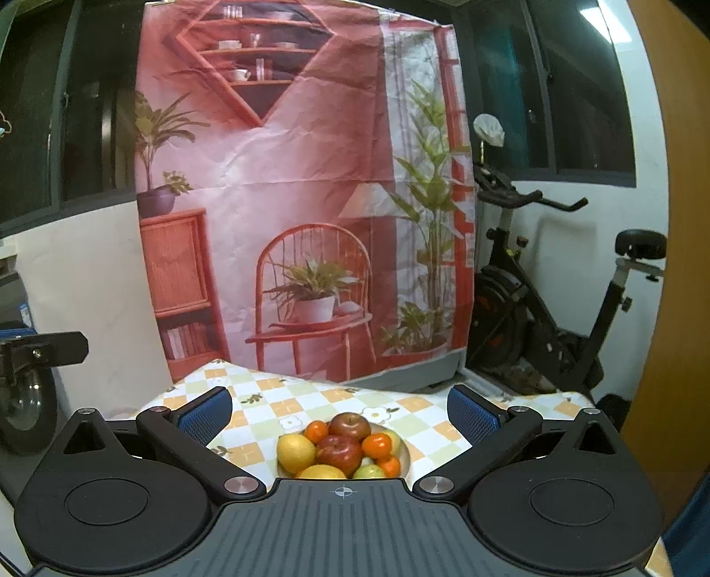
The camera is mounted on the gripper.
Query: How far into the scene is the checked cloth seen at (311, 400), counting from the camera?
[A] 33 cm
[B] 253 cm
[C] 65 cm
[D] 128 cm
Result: [C]
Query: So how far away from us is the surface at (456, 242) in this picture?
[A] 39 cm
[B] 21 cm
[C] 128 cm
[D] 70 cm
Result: [C]
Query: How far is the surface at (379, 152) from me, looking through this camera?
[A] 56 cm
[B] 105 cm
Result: [B]
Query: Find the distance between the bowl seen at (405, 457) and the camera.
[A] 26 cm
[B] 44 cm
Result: [B]
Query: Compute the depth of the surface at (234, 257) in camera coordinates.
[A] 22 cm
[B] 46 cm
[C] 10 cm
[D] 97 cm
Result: [D]
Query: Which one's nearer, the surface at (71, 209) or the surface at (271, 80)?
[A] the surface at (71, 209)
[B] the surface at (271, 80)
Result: [B]
